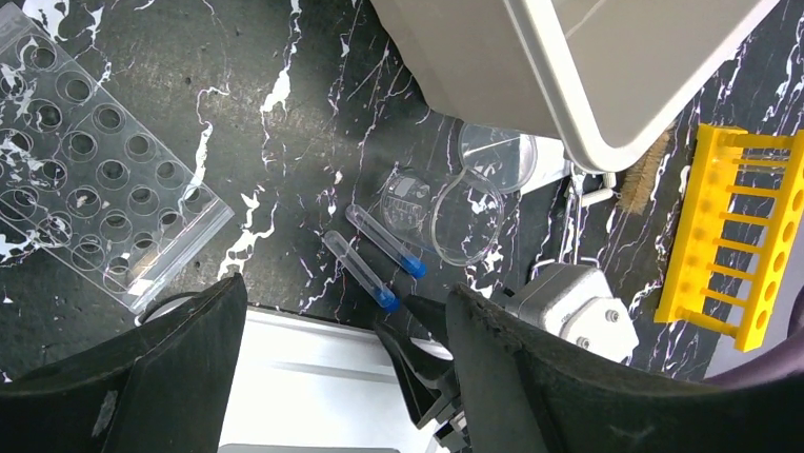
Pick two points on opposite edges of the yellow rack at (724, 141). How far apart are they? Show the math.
Physical span ≈ 21.5 cm
Opposite edges: (713, 330), (758, 135)
Apparent span = sqrt((758 - 713)^2 + (330 - 135)^2) = 200 px
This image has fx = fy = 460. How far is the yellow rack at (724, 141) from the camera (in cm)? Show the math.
Distance = focal length * physical span / apparent span = 460 * 21.5 / 200 = 49.5 cm
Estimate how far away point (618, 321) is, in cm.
19.5
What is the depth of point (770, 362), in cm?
13.6
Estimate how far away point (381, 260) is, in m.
0.345
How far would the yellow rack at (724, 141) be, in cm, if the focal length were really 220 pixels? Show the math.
Distance = focal length * physical span / apparent span = 220 * 21.5 / 200 = 23.6 cm
